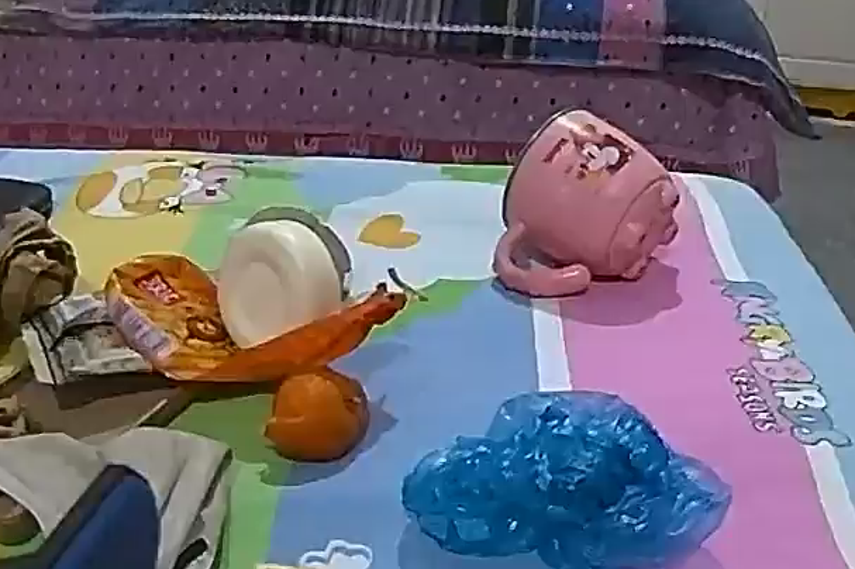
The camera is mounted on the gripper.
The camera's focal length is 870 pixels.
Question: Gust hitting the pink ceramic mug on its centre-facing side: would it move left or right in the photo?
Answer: right

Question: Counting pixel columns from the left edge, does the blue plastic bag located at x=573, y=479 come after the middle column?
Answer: yes

